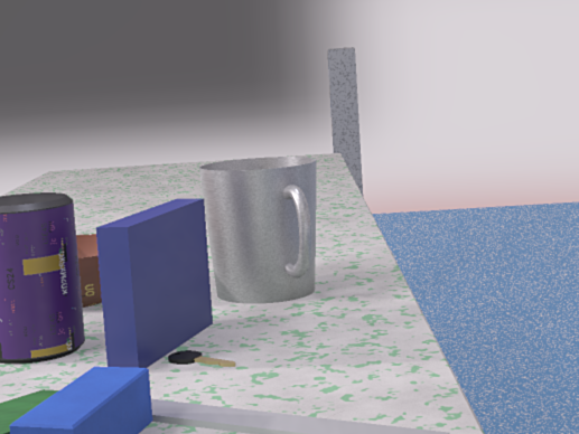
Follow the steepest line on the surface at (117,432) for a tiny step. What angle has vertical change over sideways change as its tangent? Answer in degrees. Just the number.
90
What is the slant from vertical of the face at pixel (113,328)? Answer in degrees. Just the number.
0
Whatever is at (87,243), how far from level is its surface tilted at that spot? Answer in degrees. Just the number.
84
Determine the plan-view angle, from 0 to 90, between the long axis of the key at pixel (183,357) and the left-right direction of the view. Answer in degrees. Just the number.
34
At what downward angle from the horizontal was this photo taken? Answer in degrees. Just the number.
9
